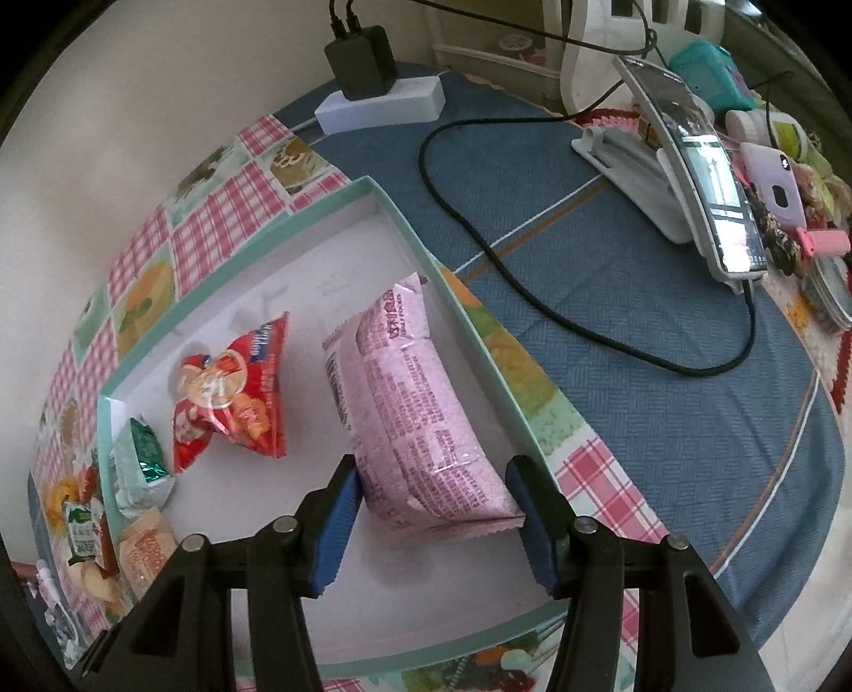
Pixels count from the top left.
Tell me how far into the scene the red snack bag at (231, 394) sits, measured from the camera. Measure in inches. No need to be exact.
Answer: 5in
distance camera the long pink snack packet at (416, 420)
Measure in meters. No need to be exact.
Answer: 0.10m
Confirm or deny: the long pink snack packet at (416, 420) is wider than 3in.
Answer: No
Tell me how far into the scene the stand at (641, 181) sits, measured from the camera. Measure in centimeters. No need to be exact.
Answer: 15cm
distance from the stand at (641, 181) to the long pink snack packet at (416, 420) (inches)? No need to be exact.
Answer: 8in
